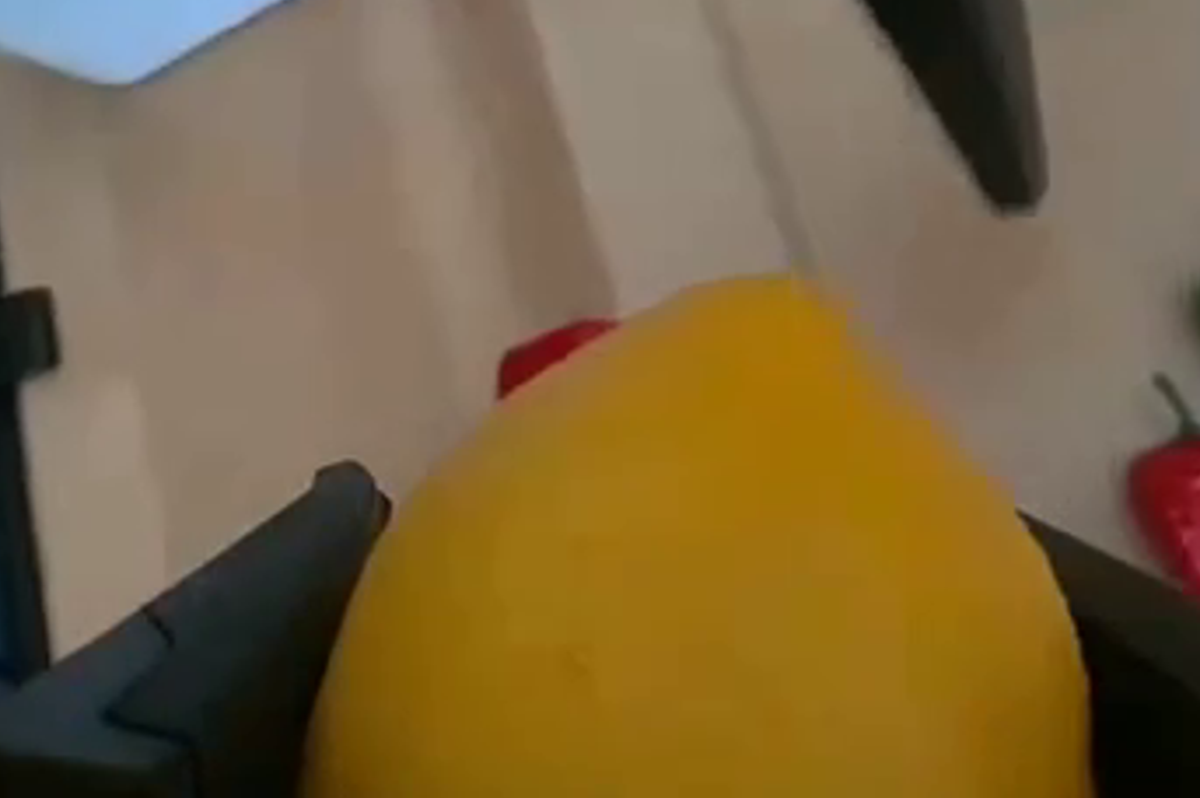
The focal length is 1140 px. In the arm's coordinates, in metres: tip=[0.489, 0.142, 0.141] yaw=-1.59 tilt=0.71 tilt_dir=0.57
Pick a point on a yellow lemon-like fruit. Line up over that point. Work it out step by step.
Yellow lemon-like fruit: pixel (701, 722)
Spot straight below the gripper: (684, 521)
Gap right in the image ~ 0.017 m
Gap up in the image ~ -0.013 m
Image right, in the arm's axes = (cos(yaw), sin(yaw)) = (cos(-1.59), sin(-1.59)) = (-0.019, -1.000)
Image up, in the arm's axes = (-sin(yaw), cos(yaw)) = (1.000, -0.019)
Move = gap right * image right + gap up * image up = 0.017 * (-0.019, -1.000) + (-0.013) * (1.000, -0.019) = (-0.013, -0.017) m
Goal = tip + move = (0.489, 0.142) + (-0.013, -0.017) = (0.476, 0.125) m
Length of the move = sqrt((-0.013)**2 + (-0.017)**2) = 0.021 m
Lined up before moving (within 0.02 m)? 0.021 >= 0.02, so no
